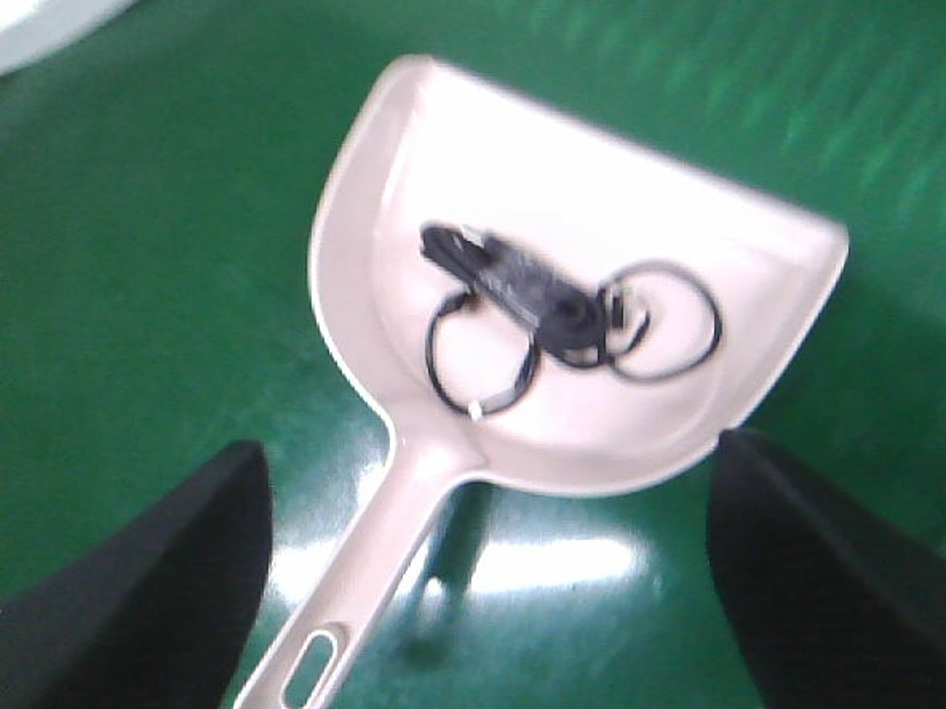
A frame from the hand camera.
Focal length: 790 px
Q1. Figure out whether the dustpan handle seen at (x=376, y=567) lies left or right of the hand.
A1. Left

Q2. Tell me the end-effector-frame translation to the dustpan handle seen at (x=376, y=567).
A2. 42 mm left, 143 mm down and 148 mm forward

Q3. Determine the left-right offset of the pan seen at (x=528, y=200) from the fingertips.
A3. 25 mm right

